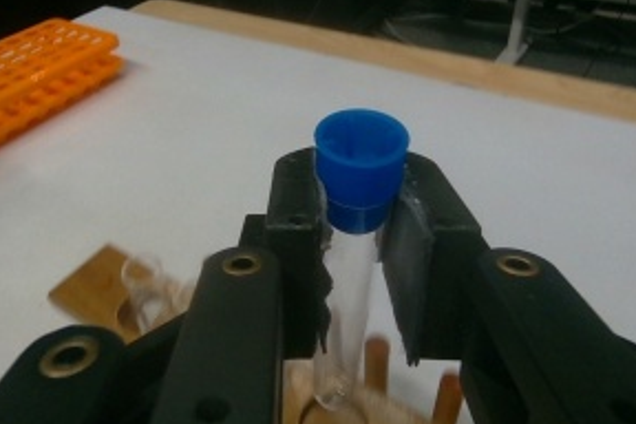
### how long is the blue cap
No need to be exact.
1 inch

